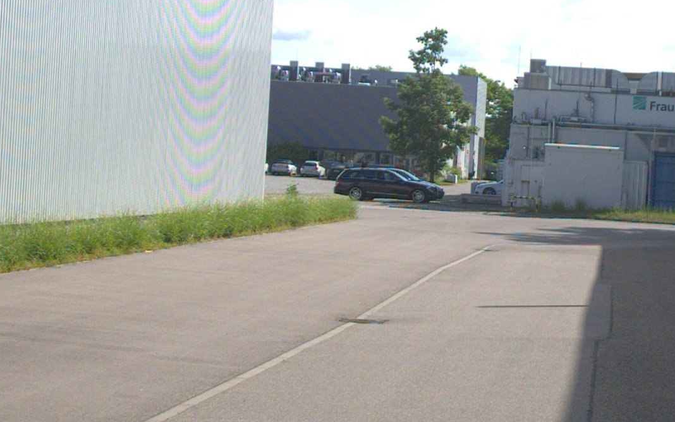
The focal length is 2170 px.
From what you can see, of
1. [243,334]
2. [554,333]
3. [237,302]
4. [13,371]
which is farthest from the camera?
[237,302]

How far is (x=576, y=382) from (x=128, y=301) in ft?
25.3

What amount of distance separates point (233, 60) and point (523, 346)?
105 feet

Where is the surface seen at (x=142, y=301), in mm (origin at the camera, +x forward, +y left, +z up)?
(22683, 2029, -939)

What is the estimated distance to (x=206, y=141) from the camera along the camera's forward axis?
48.0 meters

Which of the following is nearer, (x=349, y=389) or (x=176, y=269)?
(x=349, y=389)

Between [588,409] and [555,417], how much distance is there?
0.60m

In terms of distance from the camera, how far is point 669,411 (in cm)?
1405

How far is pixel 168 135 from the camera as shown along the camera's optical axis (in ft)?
145

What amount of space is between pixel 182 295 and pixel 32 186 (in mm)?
10907

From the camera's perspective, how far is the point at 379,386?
15.7m

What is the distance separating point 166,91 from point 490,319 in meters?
21.3

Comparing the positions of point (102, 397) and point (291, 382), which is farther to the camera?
point (291, 382)

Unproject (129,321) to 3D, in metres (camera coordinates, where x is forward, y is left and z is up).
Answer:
(20.06, 1.92, -1.01)

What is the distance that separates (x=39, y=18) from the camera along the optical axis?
113ft

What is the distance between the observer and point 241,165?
5250 centimetres

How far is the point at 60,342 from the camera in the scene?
57.6ft

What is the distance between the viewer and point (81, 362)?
16017 mm

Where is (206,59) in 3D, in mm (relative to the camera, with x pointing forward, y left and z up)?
(47439, 2860, 3296)

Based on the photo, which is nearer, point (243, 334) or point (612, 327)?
point (243, 334)

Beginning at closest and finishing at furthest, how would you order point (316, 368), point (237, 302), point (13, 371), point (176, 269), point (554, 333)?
1. point (13, 371)
2. point (316, 368)
3. point (554, 333)
4. point (237, 302)
5. point (176, 269)

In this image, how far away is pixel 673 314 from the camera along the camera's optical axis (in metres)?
24.2

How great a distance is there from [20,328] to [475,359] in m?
3.89
